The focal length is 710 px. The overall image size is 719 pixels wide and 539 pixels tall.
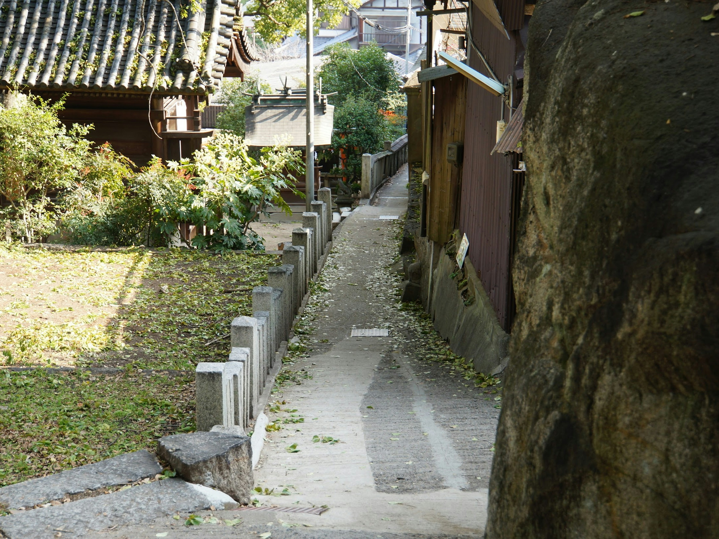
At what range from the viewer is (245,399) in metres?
5.52

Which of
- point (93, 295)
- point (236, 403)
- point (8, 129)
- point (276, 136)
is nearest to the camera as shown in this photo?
point (236, 403)

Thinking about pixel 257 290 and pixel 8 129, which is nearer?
pixel 257 290

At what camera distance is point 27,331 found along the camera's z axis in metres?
7.47

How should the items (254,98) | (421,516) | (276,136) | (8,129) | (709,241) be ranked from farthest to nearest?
(254,98) → (276,136) → (8,129) → (421,516) → (709,241)

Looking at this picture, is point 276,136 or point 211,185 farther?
point 276,136

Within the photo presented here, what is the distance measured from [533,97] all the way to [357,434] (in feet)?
10.6

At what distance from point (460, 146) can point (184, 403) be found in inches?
216

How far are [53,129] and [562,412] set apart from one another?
11.0 m

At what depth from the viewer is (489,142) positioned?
8018 millimetres

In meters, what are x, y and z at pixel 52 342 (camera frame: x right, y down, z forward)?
(-3.11, 0.74, 7.17)

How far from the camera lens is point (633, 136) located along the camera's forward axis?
2.31 metres

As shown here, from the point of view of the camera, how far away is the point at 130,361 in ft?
23.2

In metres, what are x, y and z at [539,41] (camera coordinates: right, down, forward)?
(0.84, -1.06, 3.34)

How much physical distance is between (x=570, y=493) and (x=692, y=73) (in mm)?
1437

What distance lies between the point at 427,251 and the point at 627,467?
9445mm

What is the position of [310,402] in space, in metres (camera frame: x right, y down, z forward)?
(-0.44, 1.21, 6.49)

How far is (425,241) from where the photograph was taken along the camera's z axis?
12.0 meters

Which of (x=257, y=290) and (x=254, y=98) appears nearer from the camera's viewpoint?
(x=257, y=290)

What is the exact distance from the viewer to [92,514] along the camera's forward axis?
11.7 feet

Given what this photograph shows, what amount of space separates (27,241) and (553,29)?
36.0ft

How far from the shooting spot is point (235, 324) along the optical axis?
568cm

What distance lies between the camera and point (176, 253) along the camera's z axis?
11731 millimetres
